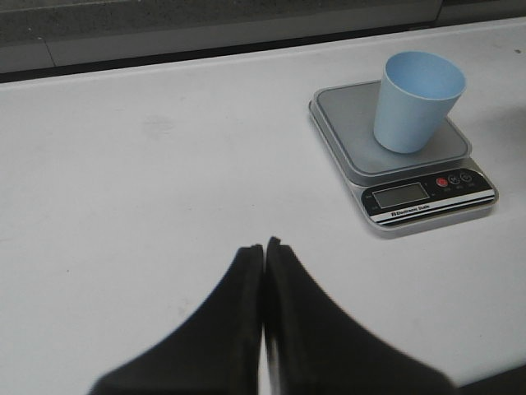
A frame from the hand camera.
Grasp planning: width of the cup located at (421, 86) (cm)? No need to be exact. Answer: 7cm
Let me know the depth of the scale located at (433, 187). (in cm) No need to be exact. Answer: 42cm
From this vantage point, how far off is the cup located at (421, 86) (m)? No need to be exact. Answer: 0.42m
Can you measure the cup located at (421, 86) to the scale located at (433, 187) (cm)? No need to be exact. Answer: 11cm
